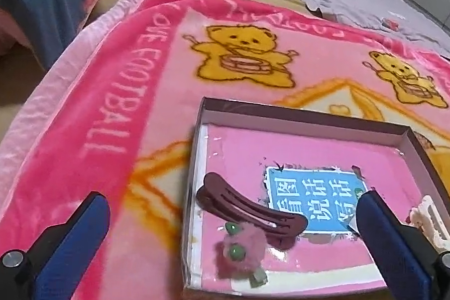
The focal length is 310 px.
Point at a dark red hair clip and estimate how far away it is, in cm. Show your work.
Location: (251, 211)
Endpoints: (199, 188), (298, 236)
Size in pixels = √((298 − 199)² + (236 − 188)²) = 110 px
Physical size ≈ 9.9 cm
Depth = focal length × physical size / size in pixels = 310 × 9.9 / 110 = 27.9 cm
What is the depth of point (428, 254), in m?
0.067
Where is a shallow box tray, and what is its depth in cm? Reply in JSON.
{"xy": [426, 159], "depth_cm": 34.8}
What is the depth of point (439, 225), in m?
0.266
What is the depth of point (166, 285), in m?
0.216
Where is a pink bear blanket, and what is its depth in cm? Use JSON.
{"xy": [112, 114], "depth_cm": 35.8}
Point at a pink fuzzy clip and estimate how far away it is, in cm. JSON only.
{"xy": [239, 256], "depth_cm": 21.8}
